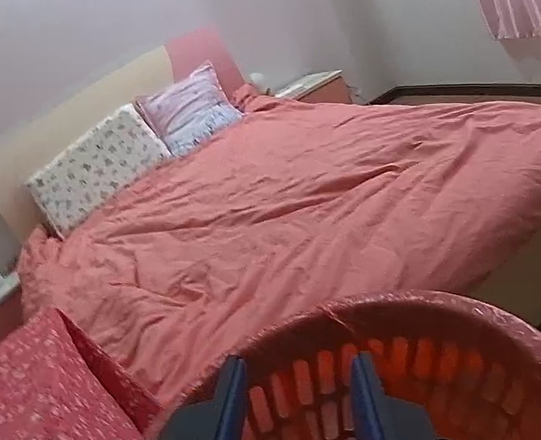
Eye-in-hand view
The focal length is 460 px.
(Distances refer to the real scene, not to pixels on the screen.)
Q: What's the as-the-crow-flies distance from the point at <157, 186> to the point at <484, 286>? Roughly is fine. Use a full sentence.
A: Going straight from the point at <157, 186> to the point at <484, 286> covers 1453mm.
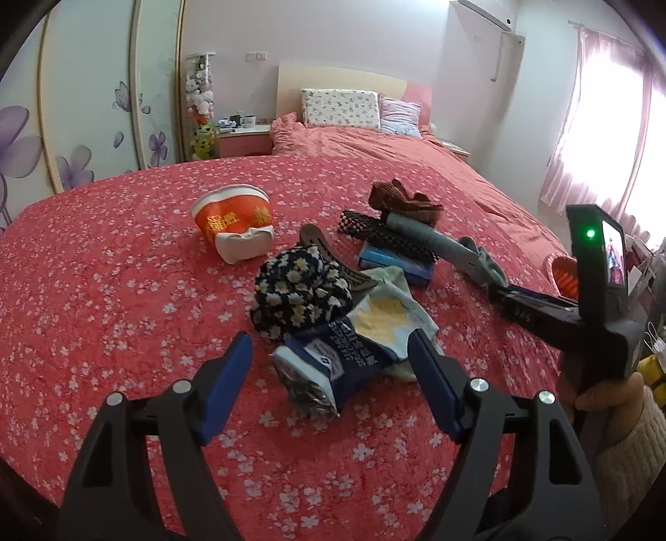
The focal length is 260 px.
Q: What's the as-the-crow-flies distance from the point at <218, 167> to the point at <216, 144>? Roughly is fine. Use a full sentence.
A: Going straight from the point at <218, 167> to the point at <216, 144> covers 1743mm.
